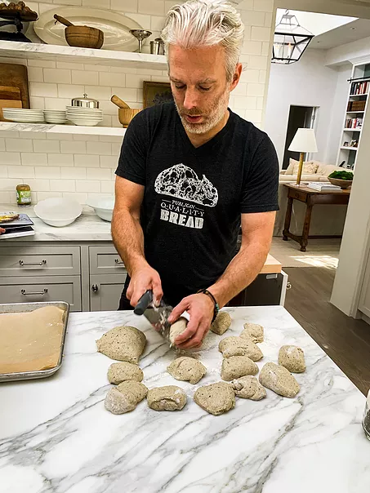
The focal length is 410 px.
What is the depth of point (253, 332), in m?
1.213
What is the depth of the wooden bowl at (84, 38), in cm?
240.0
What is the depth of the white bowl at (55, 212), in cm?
274.0
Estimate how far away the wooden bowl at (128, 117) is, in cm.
262.6
